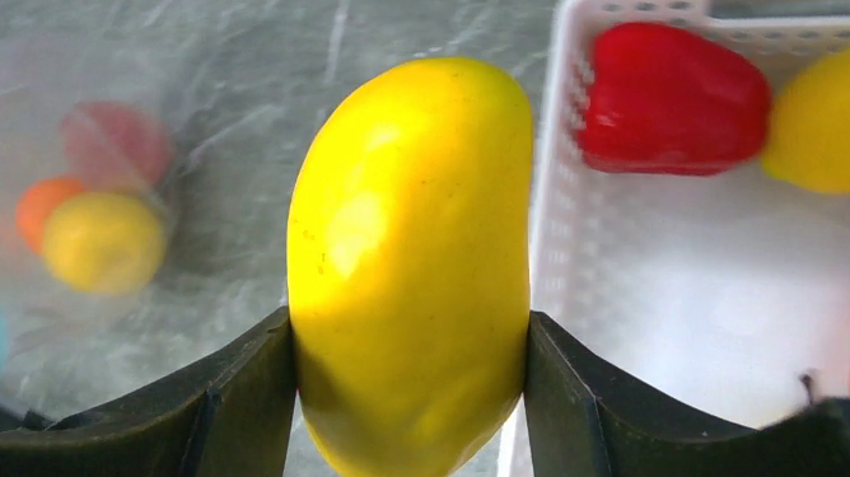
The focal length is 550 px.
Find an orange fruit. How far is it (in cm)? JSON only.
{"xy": [47, 195], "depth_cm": 35.5}
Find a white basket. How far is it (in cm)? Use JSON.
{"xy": [710, 275], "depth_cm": 30.4}
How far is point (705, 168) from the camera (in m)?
0.280
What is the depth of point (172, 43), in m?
0.457
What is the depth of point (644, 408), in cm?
7.8
